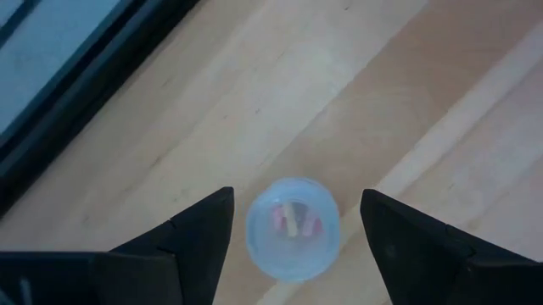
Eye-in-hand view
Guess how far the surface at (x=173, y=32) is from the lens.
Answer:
about 6.4 in
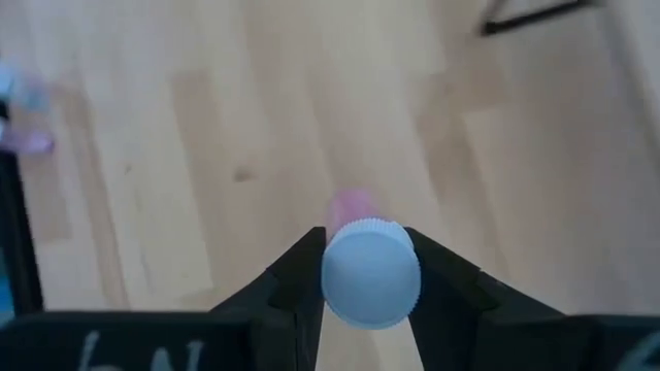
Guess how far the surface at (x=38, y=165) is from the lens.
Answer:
about 14.1 in
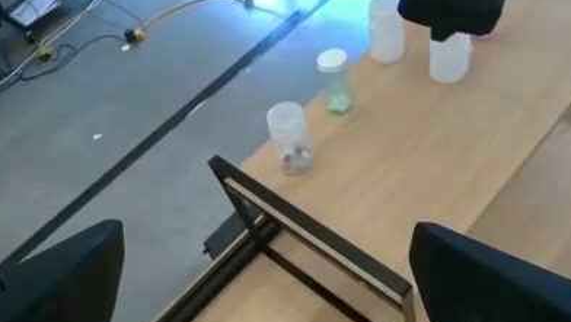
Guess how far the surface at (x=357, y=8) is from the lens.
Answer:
about 92.7 in
